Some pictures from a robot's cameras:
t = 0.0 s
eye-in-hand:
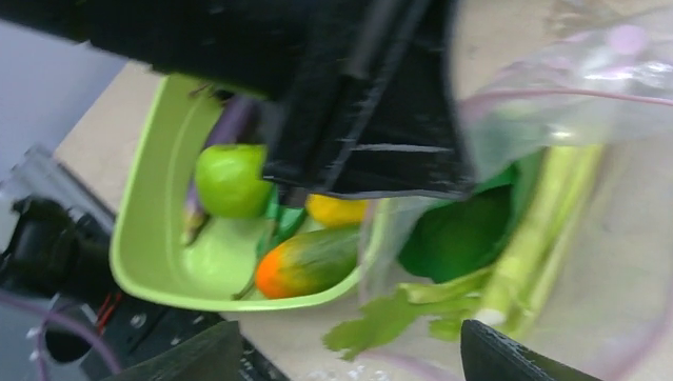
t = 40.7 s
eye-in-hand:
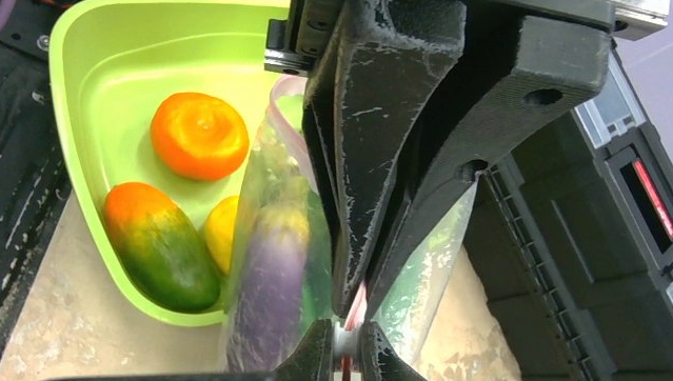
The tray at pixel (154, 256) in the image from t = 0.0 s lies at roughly 47 cm from the camera.
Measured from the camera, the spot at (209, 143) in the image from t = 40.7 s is 40 cm away.
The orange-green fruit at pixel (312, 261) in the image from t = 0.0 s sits 37 cm from the camera.
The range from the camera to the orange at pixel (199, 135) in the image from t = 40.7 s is 40 cm.
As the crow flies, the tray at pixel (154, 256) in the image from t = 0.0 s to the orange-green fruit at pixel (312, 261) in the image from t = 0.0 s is 19 cm.
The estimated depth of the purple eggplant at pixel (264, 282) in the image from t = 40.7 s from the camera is 21 cm.
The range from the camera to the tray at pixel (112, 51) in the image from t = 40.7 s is 42 cm.
